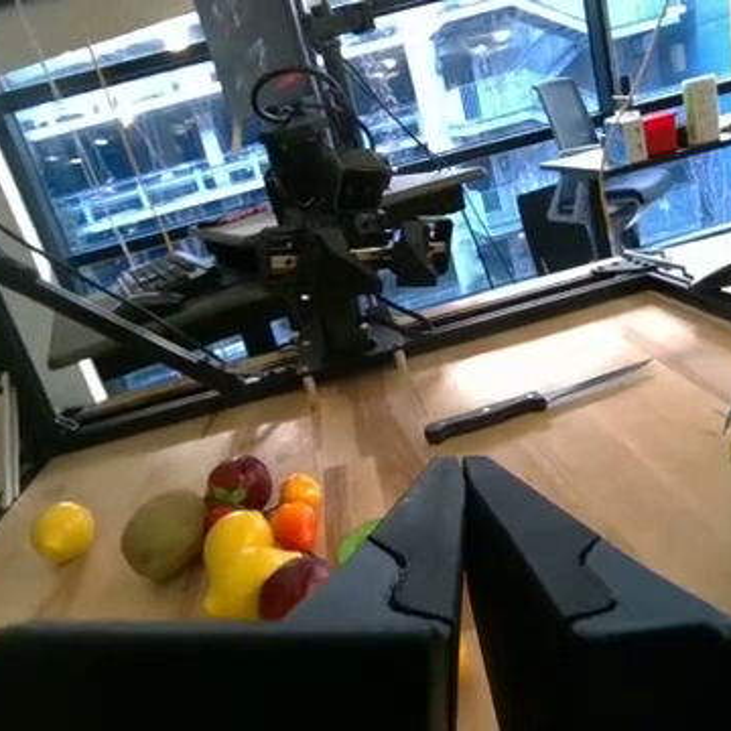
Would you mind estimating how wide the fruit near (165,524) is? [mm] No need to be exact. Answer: 62
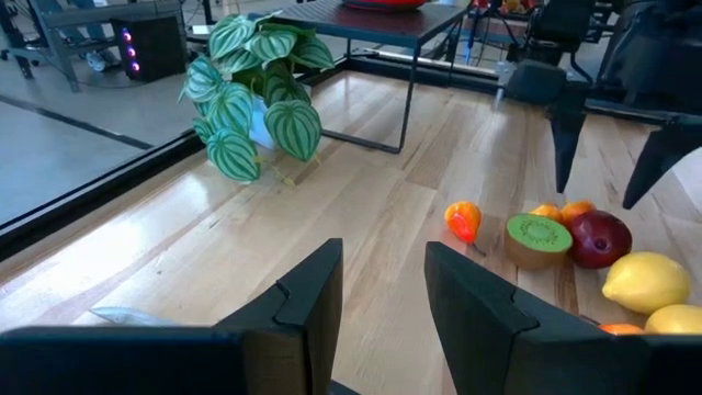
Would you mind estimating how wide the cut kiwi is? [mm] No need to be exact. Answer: 50
